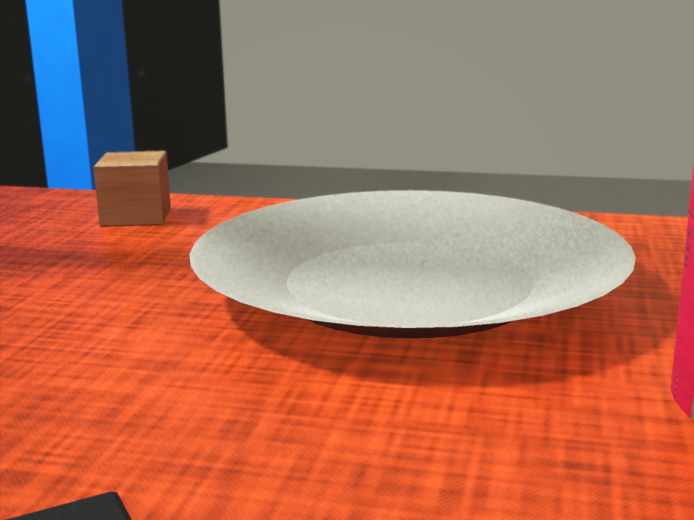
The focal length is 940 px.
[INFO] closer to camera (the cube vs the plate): The plate
